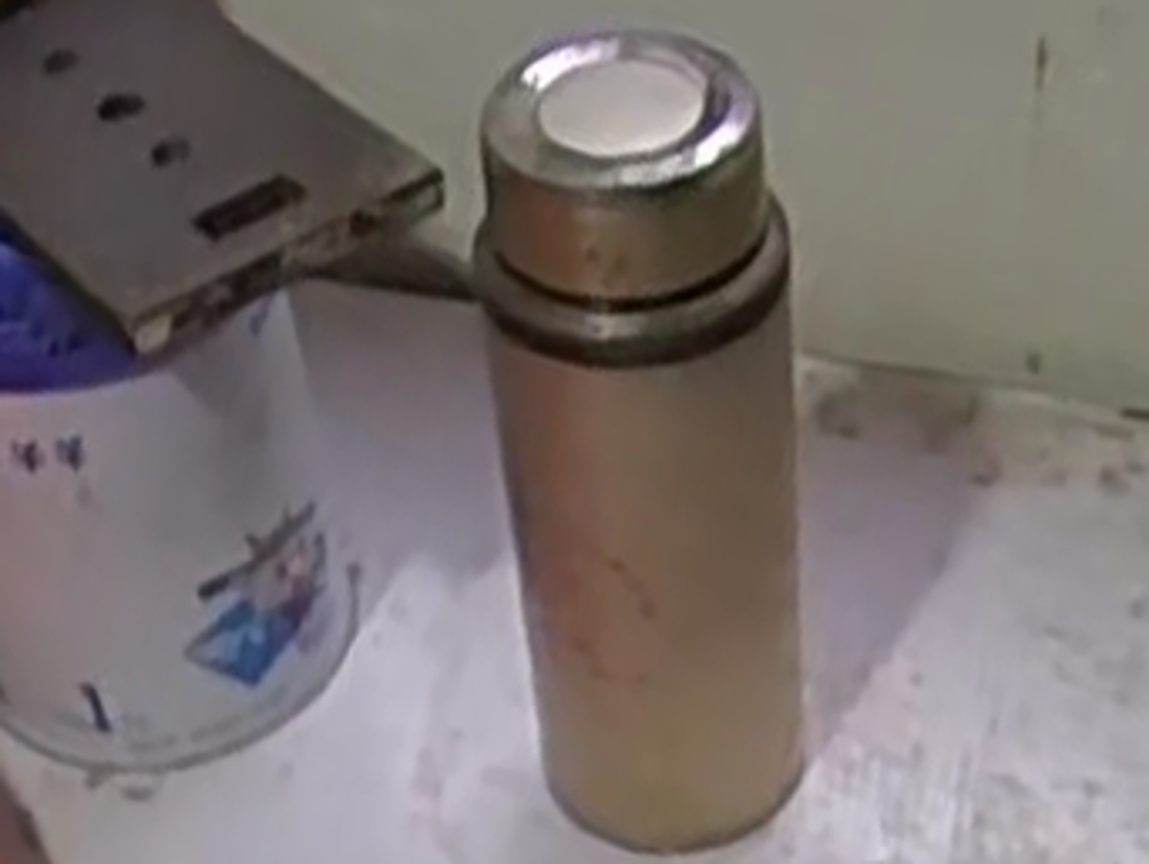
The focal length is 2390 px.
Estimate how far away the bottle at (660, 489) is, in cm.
65.5
